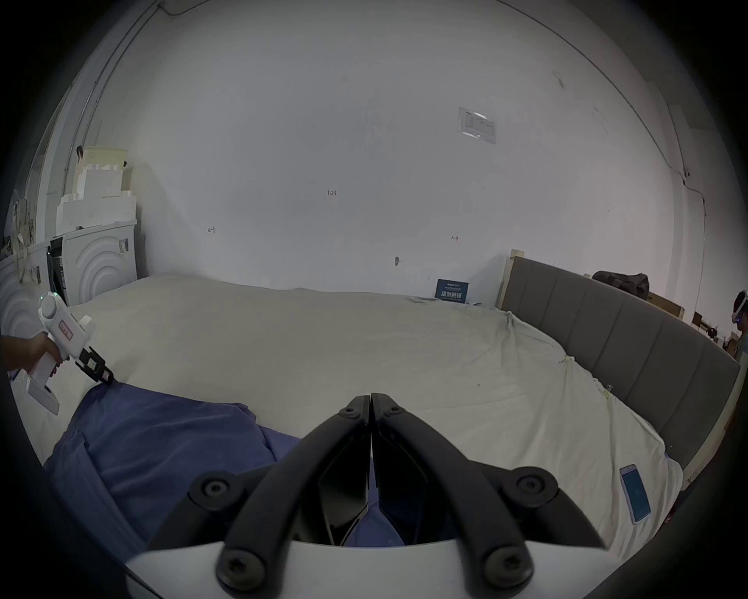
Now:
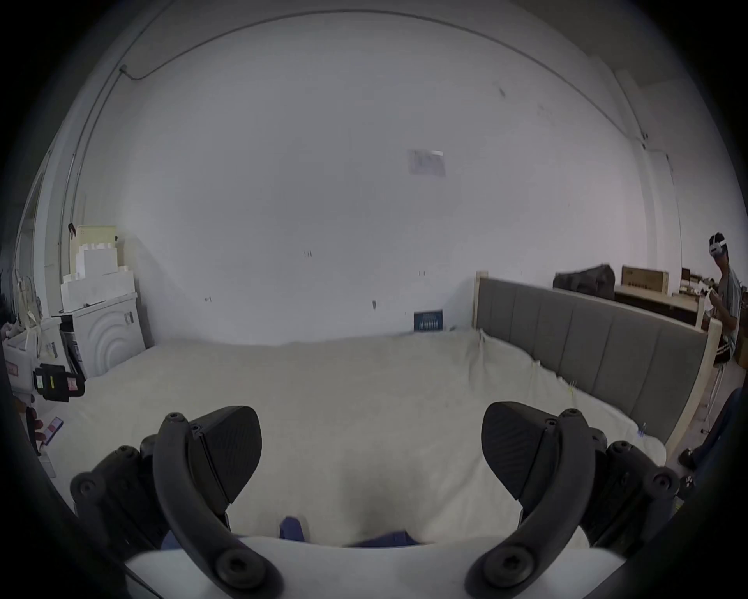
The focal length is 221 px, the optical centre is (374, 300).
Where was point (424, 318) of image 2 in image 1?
[448, 286]
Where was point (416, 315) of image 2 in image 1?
[440, 282]
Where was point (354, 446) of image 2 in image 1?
hidden
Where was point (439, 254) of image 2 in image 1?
[476, 221]
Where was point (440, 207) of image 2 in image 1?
[486, 172]
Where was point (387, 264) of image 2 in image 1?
[419, 220]
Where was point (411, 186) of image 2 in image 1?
[458, 143]
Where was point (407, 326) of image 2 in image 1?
[428, 292]
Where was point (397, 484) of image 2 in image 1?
hidden
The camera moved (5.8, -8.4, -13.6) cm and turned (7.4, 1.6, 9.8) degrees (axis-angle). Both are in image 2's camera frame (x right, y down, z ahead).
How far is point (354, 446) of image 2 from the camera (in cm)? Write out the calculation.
Match in image 1: hidden, so can't triangulate
Depth by eye ~ 44.4 cm
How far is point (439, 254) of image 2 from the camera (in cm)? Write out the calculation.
Match in image 1: (476, 221)
Lens distortion: too large to triangulate
Depth by eye ~ 118.9 cm
